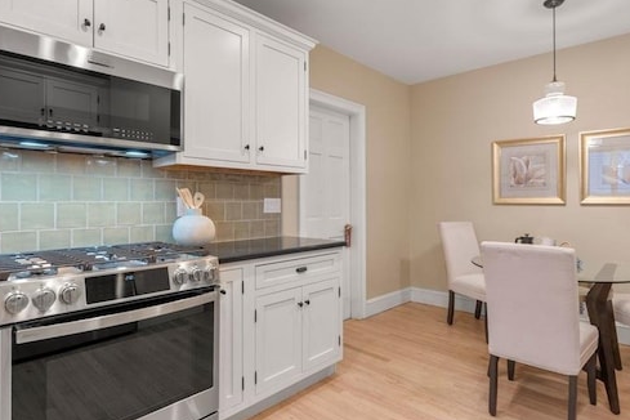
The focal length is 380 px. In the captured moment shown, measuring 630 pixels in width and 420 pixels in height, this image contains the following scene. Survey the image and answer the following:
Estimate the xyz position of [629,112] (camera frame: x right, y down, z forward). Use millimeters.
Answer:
(2675, -827, 3083)

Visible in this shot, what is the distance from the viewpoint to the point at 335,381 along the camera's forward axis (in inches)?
102

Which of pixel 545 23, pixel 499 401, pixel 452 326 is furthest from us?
pixel 452 326

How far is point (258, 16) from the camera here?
2360 millimetres

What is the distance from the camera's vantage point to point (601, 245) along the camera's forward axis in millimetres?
3254

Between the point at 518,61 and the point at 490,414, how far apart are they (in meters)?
3.26

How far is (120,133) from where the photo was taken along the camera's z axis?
1.85 metres

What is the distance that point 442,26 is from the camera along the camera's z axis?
3.02 metres

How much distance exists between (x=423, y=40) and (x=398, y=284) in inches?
104

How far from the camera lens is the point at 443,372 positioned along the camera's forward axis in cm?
269

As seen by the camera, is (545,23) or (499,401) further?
(545,23)

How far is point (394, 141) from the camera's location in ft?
14.3

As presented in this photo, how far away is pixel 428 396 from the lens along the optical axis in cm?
238

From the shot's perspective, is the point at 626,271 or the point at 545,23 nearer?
the point at 626,271

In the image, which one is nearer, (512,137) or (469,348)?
(469,348)

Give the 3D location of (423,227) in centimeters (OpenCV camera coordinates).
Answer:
(131, 21, 449)

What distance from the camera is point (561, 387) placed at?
2.44 meters

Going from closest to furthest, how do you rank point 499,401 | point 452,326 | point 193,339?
point 193,339
point 499,401
point 452,326

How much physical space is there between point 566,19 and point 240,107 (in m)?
2.64

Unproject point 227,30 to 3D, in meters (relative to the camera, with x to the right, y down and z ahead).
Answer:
(-0.51, -1.06, 2.25)

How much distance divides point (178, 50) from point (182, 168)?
662 mm

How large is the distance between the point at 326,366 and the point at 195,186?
58.1 inches

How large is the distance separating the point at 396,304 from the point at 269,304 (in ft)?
8.32
